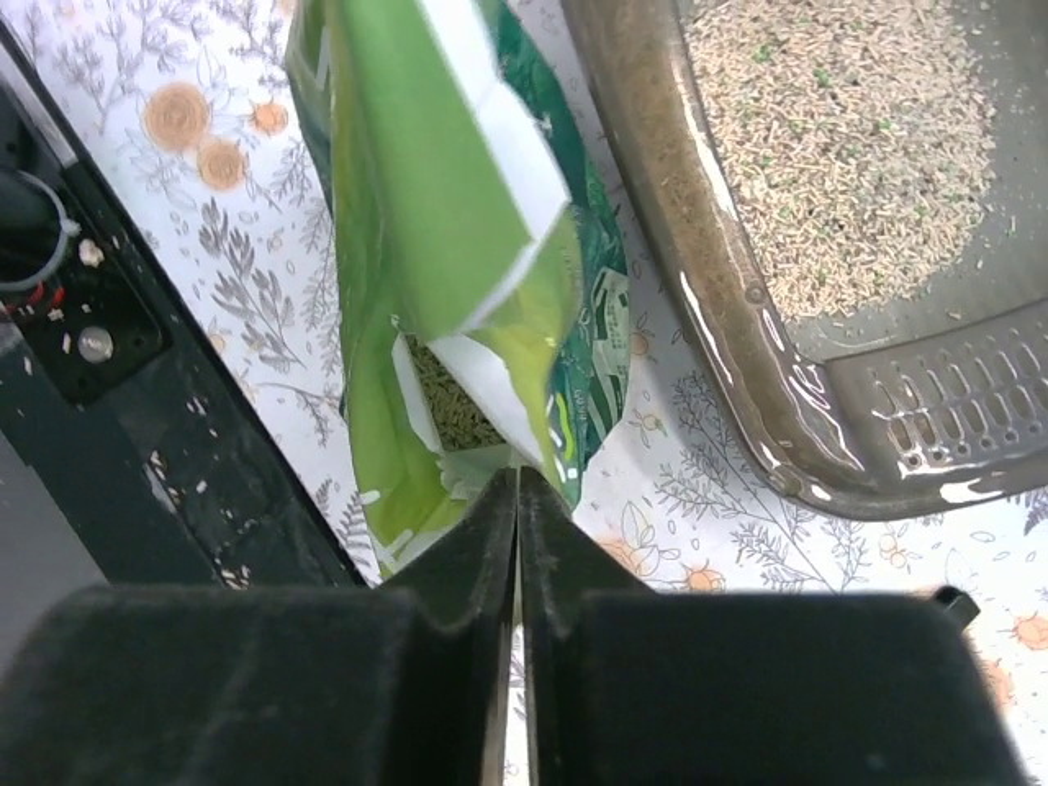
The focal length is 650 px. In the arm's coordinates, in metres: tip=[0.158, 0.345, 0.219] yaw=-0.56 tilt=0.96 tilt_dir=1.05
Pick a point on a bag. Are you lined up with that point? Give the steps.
Bag: pixel (485, 285)
Where the gripper would land if it went straight down: (546, 467)
Error right in the image ~ 0.001 m
Error up in the image ~ 0.029 m
Image right, in the arm's axes = (cos(yaw), sin(yaw)) = (cos(-0.56), sin(-0.56)) = (0.847, -0.531)
Image up, in the arm's axes = (-sin(yaw), cos(yaw)) = (0.531, 0.847)
Move = error right * image right + error up * image up = 0.001 * (0.847, -0.531) + 0.029 * (0.531, 0.847) = (0.016, 0.024) m
Goal = tip + move = (0.158, 0.345) + (0.016, 0.024) = (0.174, 0.369) m
Length of the move = sqrt(0.016**2 + 0.024**2) = 0.029 m
Lined up (within 0.02 m)? 0.029 >= 0.02, so no
